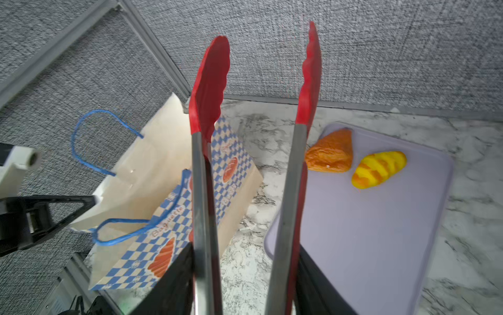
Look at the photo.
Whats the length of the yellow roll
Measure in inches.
At its longest, the yellow roll measures roughly 4.6 inches.
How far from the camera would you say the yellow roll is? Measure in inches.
Looking through the camera, the yellow roll is about 15.0 inches away.
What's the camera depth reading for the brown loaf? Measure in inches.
The distance from the camera to the brown loaf is 16.9 inches.
